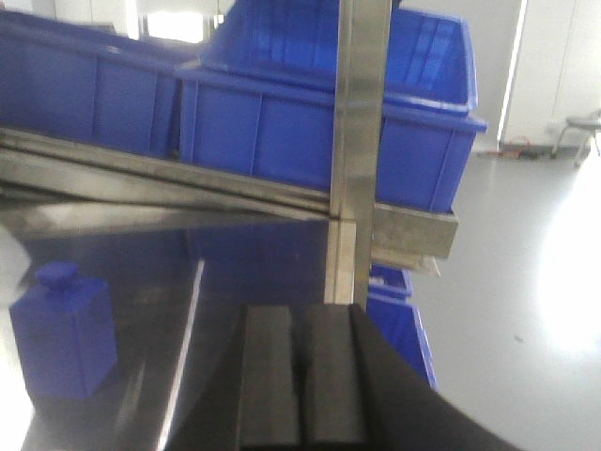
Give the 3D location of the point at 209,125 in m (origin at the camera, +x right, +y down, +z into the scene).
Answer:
(-0.138, -0.132, 0.726)

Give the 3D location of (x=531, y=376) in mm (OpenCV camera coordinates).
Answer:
(718, 515, 1435)

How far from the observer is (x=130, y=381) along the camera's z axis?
33.5 centimetres

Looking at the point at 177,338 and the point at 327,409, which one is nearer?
the point at 327,409

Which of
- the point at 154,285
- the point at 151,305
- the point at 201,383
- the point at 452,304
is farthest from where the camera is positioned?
the point at 452,304

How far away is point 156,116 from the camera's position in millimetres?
791

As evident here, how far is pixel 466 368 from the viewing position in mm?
1473

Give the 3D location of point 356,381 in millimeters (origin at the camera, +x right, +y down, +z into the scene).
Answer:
(11, 33, 90)

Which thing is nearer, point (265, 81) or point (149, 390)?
point (149, 390)

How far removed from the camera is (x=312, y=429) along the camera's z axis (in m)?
0.08

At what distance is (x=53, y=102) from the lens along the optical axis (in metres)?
0.78

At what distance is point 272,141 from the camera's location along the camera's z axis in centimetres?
72.1

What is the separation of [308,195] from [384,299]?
1.988 feet

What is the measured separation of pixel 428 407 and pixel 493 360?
64.27 inches

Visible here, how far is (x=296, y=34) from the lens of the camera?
3.111ft

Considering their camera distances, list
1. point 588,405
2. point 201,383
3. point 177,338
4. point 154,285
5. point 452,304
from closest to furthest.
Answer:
1. point 201,383
2. point 177,338
3. point 154,285
4. point 588,405
5. point 452,304

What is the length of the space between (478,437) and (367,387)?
2.2 cm

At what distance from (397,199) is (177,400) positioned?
1.580ft

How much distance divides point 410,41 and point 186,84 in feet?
1.55

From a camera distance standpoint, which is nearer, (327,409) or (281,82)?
(327,409)

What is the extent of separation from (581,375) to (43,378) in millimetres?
1585

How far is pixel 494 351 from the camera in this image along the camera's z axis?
1561 mm

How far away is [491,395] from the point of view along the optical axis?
1.35 m
